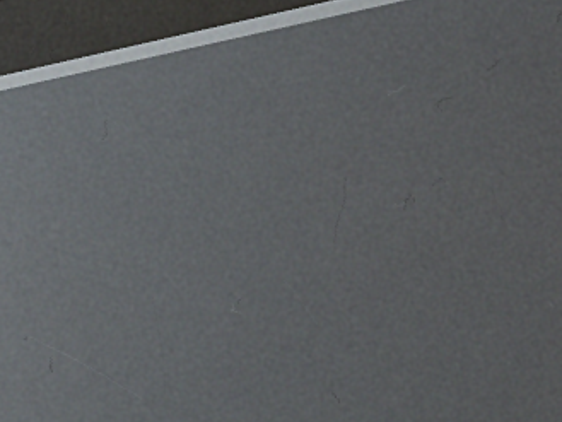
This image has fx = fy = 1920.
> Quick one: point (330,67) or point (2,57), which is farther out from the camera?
point (2,57)
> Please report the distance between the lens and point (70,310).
34.7 centimeters
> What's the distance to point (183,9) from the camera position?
48.2 centimeters
